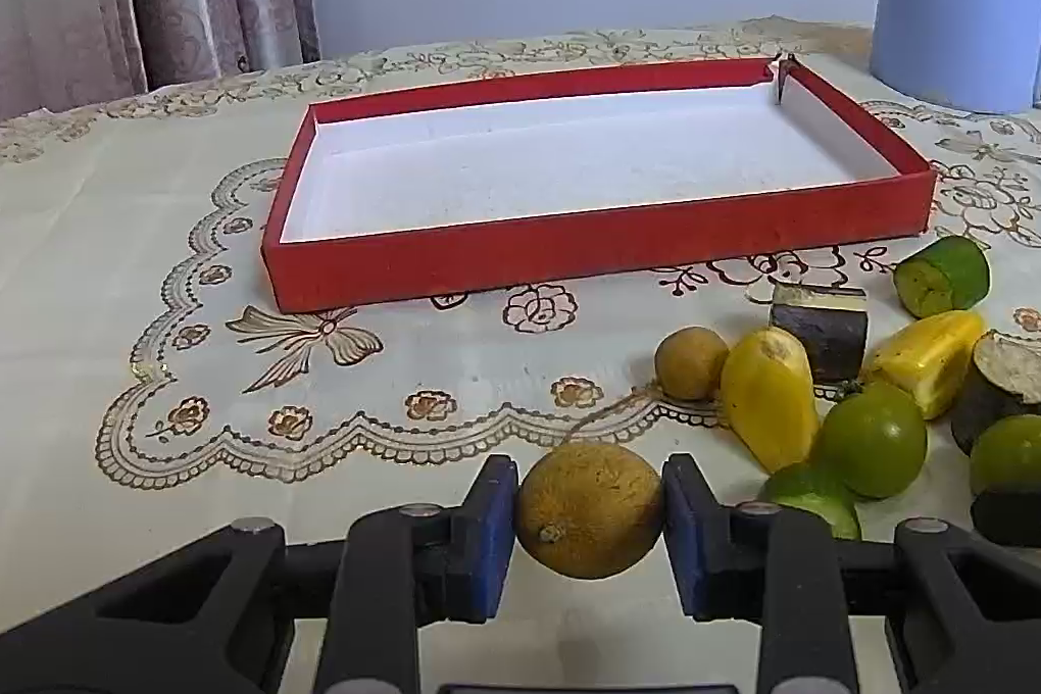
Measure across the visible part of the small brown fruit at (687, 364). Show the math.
Real size ≈ 2.7 cm
Edge pixels: (677, 401), (699, 326)
Size in the image = sqrt((699 - 677)^2 + (401 - 326)^2) = 78 px
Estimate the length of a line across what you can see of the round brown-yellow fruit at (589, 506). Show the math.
Real size ≈ 2.7 cm
Edge pixels: (589, 440), (589, 580)
Size in the image = 580 - 440 = 140 px
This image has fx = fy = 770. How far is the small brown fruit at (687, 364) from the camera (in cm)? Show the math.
Distance = focal length * real size / size in the image = 770 * 2.7 / 78 = 26.7 cm
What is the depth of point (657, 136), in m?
0.465
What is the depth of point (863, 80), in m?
0.583
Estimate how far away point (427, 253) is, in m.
0.308
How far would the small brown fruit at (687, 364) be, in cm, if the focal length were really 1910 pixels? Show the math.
Distance = focal length * real size / size in the image = 1910 * 2.7 / 78 = 66.1 cm
